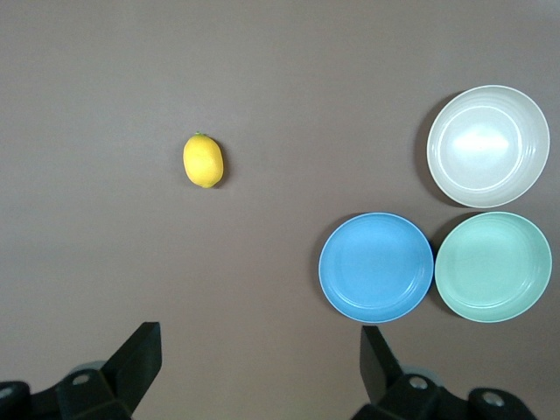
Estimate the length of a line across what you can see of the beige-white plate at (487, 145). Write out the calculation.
Real size ≈ 20.0 cm
Edges: (488, 86), (488, 207)
Size in pixels = 207 - 86 = 121 px
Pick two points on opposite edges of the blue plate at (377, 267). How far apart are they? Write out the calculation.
Real size ≈ 20.0 cm
Edges: (318, 268), (433, 268)
Size in pixels = 433 - 318 = 115 px
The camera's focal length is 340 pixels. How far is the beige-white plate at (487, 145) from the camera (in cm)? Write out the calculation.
Depth = focal length × real size / size in pixels = 340 × 20.0 / 121 = 56.2 cm
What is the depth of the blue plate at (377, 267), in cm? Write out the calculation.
Depth = focal length × real size / size in pixels = 340 × 20.0 / 115 = 59.1 cm
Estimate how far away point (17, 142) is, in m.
0.59
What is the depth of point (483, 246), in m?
0.59
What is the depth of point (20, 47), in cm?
57.3
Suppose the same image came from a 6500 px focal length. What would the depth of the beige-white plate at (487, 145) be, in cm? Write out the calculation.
Depth = focal length × real size / size in pixels = 6500 × 20.0 / 121 = 1074.4 cm
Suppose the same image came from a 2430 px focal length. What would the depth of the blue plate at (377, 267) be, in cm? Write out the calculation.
Depth = focal length × real size / size in pixels = 2430 × 20.0 / 115 = 422.6 cm
